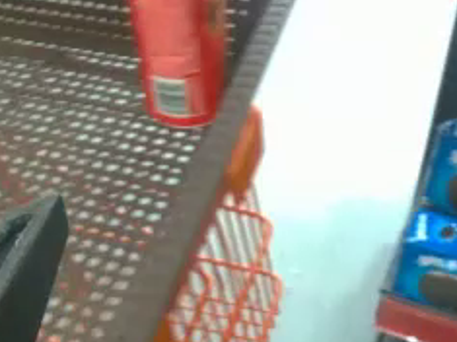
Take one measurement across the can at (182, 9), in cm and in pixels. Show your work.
Real size ≈ 5.3 cm
Edge pixels: (133, 17), (221, 4)
Size in pixels = sqrt((221 - 133)^2 + (17 - 4)^2) = 89 px
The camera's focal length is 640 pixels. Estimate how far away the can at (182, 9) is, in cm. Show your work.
Depth = focal length * real size / size in pixels = 640 * 5.3 / 89 = 38.1 cm
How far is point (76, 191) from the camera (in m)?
0.42
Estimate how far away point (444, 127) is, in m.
0.69
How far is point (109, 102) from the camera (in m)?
0.47
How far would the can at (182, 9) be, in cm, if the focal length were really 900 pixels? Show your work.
Depth = focal length * real size / size in pixels = 900 * 5.3 / 89 = 53.6 cm
